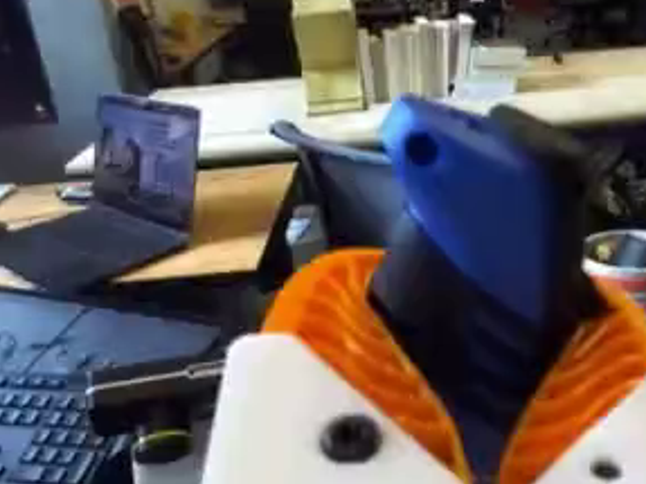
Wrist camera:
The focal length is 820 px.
Q1. how far the spot at pixel [644, 174] from the spot at pixel [590, 136]
I need it in m.
A1. Around 1.09 m, point to point.

Q2. From this vantage point, how far off is the spot at pixel [590, 136] (m)?
A2. 2.08 m or so.

Q3. Which of the spot at pixel [563, 264] and the spot at pixel [633, 136] is at the front, depth-wise?
A3. The spot at pixel [563, 264] is in front.

Q4. What's the distance to the spot at pixel [494, 332] from the camera position (m)?
A4. Depth: 0.17 m.

Q5. Which is further into the scene, the spot at pixel [122, 208] or the spot at pixel [611, 318]?
A5. The spot at pixel [122, 208].

Q6. Tell me how far it is between the spot at pixel [122, 208] and the spot at pixel [563, 264]. I need it in m.
A6. Estimated: 1.58 m.

